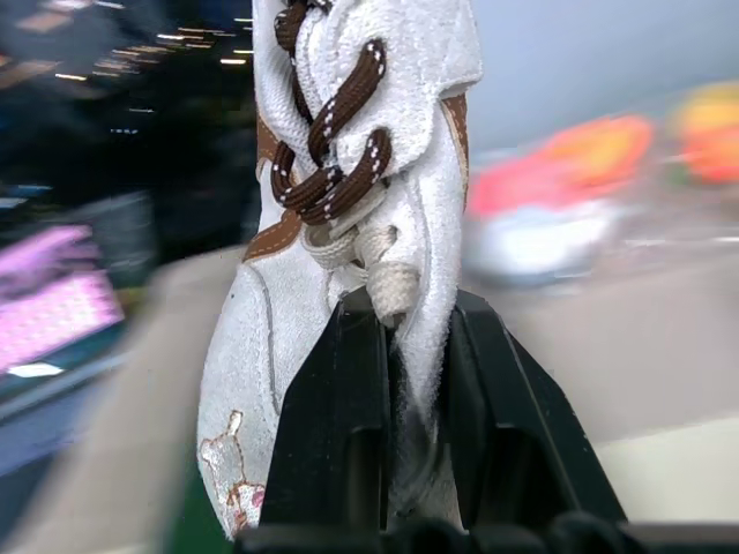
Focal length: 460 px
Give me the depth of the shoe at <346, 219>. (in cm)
8.3 cm
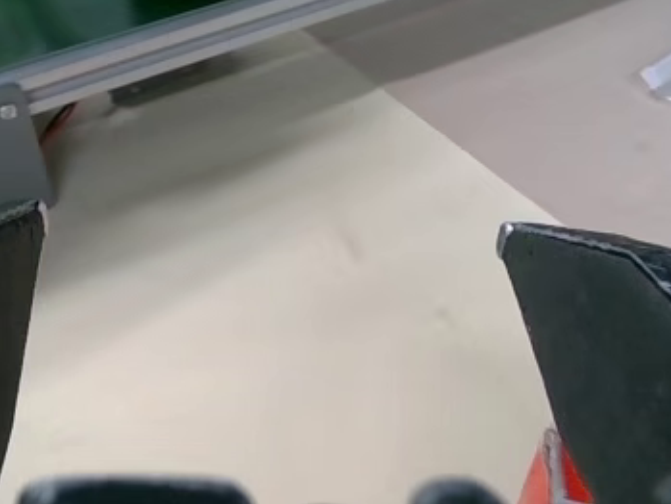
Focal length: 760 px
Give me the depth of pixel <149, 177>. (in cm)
34.5 cm
